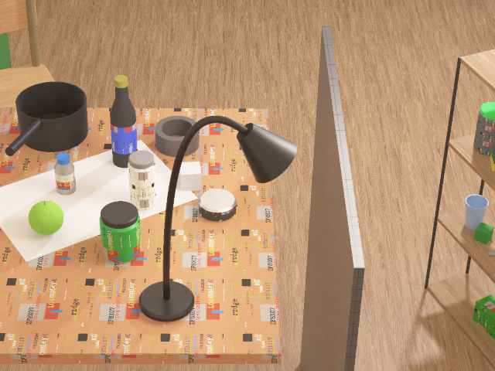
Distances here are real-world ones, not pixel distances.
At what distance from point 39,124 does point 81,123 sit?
0.373 feet

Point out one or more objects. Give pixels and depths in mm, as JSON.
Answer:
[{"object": "can", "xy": [217, 205], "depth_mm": 2664}, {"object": "pot", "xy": [50, 107], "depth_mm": 2985}]

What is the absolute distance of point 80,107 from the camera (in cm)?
295.7

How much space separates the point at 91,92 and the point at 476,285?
178.3cm

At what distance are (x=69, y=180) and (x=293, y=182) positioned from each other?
171.8 centimetres

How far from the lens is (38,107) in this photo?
2972 mm

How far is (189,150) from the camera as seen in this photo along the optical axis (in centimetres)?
286.5

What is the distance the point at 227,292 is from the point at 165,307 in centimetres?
14.2

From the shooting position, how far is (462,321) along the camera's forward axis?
147.82 inches

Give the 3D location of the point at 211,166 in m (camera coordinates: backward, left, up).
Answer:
(-2.838, 0.085, 0.045)

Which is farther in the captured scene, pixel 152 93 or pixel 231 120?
pixel 152 93

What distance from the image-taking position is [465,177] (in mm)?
4379

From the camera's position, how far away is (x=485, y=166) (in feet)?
11.282

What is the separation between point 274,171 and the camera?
2185mm

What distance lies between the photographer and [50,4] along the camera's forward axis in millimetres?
5358

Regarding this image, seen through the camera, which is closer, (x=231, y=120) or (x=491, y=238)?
(x=231, y=120)

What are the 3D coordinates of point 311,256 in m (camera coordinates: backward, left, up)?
(-3.208, -0.171, -0.190)

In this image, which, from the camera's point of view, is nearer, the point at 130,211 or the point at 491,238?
the point at 130,211
